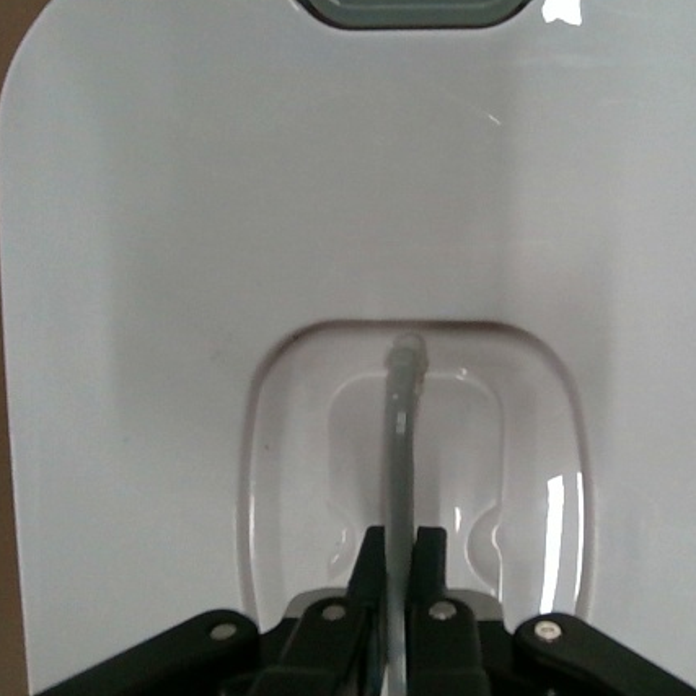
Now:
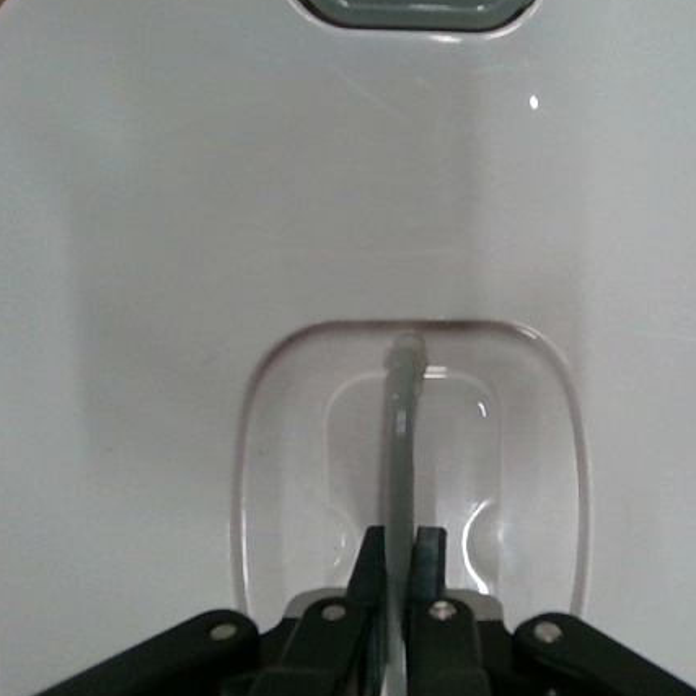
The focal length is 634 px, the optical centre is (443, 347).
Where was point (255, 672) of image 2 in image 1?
on the gripper
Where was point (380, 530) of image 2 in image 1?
on the gripper
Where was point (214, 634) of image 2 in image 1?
on the gripper
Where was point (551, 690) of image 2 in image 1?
on the gripper
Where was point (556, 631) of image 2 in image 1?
on the gripper
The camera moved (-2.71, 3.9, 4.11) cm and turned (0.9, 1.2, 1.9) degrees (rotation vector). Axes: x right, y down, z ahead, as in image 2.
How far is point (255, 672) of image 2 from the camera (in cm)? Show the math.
Match in image 1: it moves with the camera, so can't triangulate
Estimated depth ~ 10.7 cm
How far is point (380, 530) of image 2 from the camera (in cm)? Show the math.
Match in image 1: it moves with the camera, so can't triangulate
Estimated depth ~ 15.9 cm
